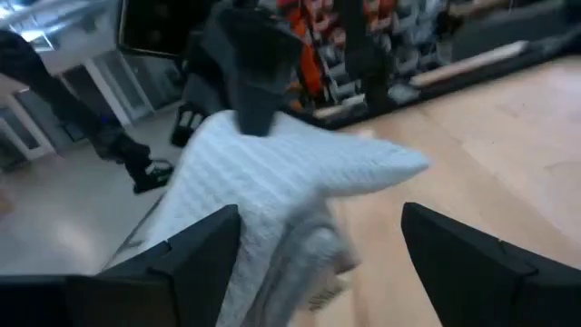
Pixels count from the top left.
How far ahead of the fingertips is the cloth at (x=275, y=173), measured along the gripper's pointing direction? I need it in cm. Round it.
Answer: 2 cm
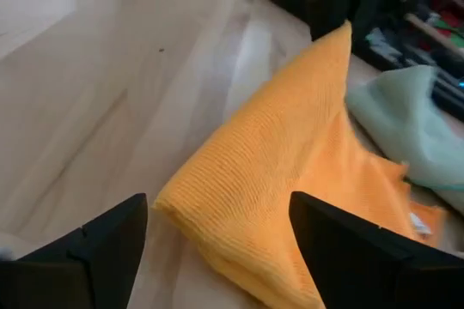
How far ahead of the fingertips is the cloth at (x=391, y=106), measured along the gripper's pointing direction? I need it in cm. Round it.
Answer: 19 cm
